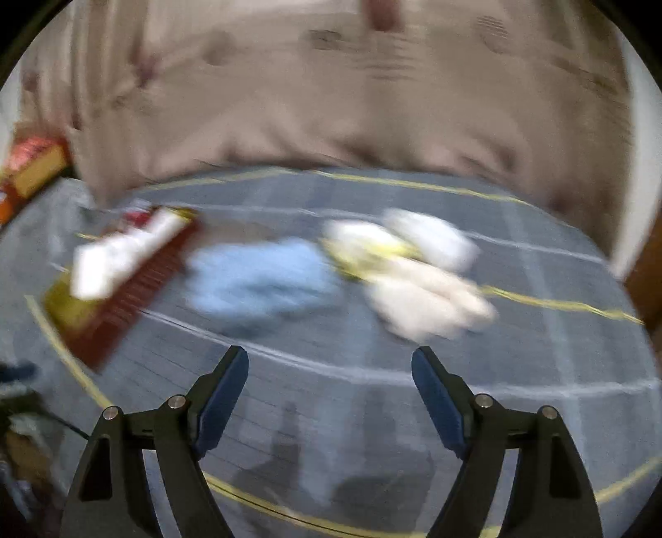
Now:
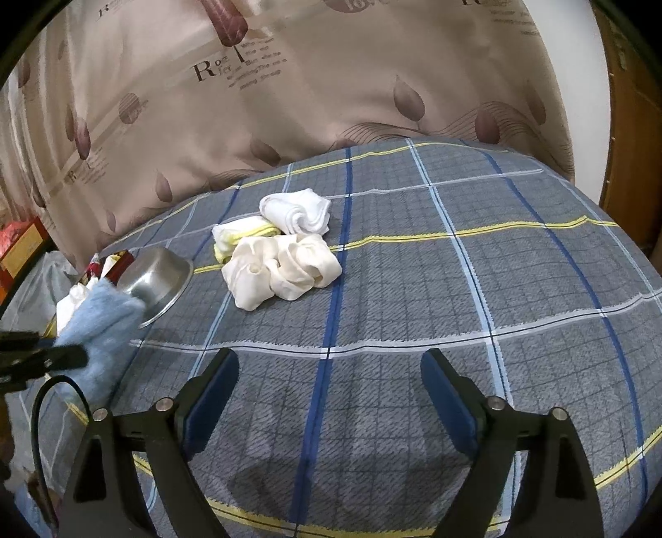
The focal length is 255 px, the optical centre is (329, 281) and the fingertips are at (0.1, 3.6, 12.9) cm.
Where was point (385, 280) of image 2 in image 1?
[509, 335]
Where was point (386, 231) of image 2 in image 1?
[498, 284]
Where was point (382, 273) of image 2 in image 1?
[506, 327]
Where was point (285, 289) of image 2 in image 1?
[445, 326]
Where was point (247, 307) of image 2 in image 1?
[409, 336]
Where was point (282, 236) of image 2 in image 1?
[428, 265]
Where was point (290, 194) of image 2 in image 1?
[425, 219]
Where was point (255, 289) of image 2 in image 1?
[420, 319]
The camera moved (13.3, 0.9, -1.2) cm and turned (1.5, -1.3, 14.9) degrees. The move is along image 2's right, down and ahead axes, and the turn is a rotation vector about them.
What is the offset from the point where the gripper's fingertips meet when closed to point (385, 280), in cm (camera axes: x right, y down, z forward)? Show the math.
In image 1: (509, 335)
Lens distortion: too large to triangulate
Estimated depth ≈ 18.8 cm
Right of the camera = (x − centre x) × depth / focal length = (385 − 329) × 18.8 / 255 = 4.1 cm
Down from the camera = (y − centre y) × depth / focal length = (280 − 281) × 18.8 / 255 = -0.1 cm
From the fingertips = (right, down, depth) − fingertips = (4.1, -0.1, 18.8) − (0.1, 3.6, 12.9) = (4.0, -3.7, 5.9) cm
If I closed now, would that point be between the fingertips? no
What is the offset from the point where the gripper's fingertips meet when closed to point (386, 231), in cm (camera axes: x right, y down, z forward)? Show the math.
In image 1: (498, 284)
Lens distortion: too large to triangulate
Estimated depth ≈ 23.4 cm
Right of the camera ≈ 5.4 cm
Down from the camera ≈ -4.7 cm
From the fingertips = (right, down, depth) − fingertips = (5.4, -4.7, 23.4) − (0.1, 3.6, 12.9) = (5.3, -8.3, 10.5) cm
If I closed now, would that point be between the fingertips? no
